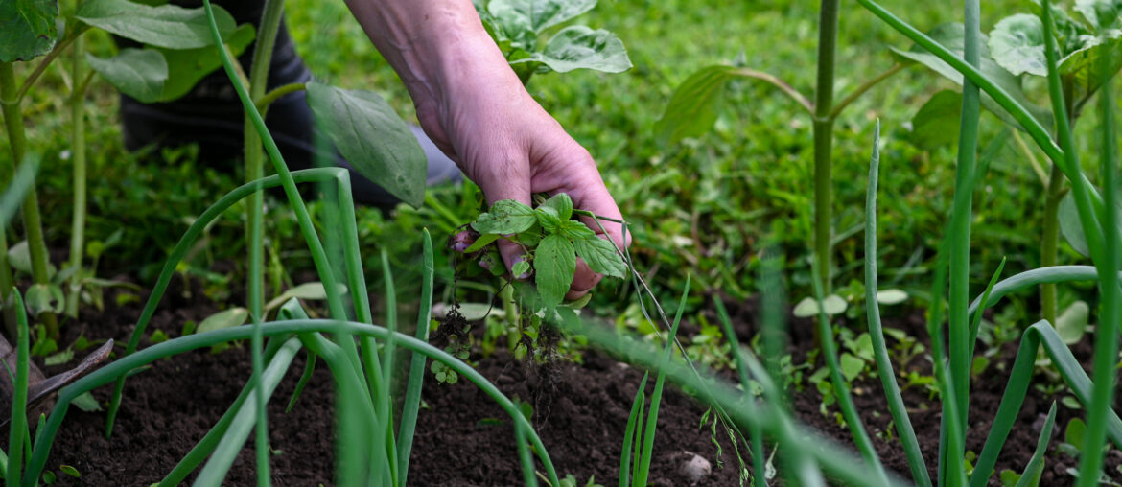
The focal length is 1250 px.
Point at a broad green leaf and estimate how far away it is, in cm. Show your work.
Location: (987, 68)
Edges: (892, 47), (1051, 120)
Apparent size = sqrt((1051 - 892)^2 + (120 - 47)^2) = 175 px
Actual size: about 12.1 cm
Distance = focal length * actual size / apparent size = 1250 * 12.1 / 175 = 86.4 cm
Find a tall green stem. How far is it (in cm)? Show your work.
Location: (78, 174)
Edges: (75, 315), (80, 34)
Apparent size = sqrt((80 - 75)^2 + (315 - 34)^2) = 281 px
Actual size: about 22.8 cm
Distance = focal length * actual size / apparent size = 1250 * 22.8 / 281 = 101.4 cm
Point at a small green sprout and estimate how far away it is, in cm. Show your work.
Location: (545, 244)
Edges: (471, 223), (626, 268)
Apparent size = sqrt((626 - 471)^2 + (268 - 223)^2) = 161 px
Actual size: about 9.6 cm
Distance = focal length * actual size / apparent size = 1250 * 9.6 / 161 = 74.5 cm
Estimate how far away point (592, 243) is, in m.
0.748
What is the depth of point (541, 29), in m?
0.913
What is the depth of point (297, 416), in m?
0.914
